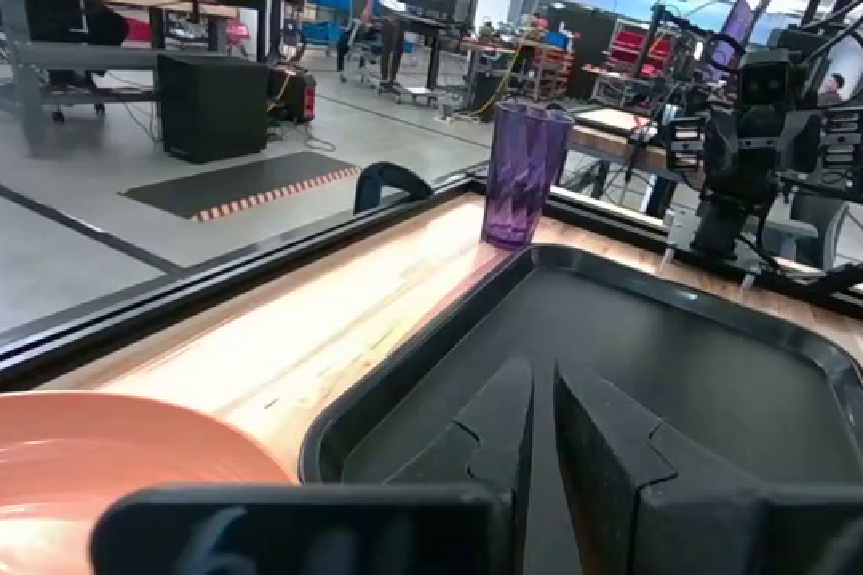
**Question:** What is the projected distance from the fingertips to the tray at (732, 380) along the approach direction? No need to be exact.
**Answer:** 31 centimeters forward.

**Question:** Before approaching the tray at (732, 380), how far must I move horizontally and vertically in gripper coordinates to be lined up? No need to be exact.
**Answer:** Move 19 centimeters right and 17 centimeters down.

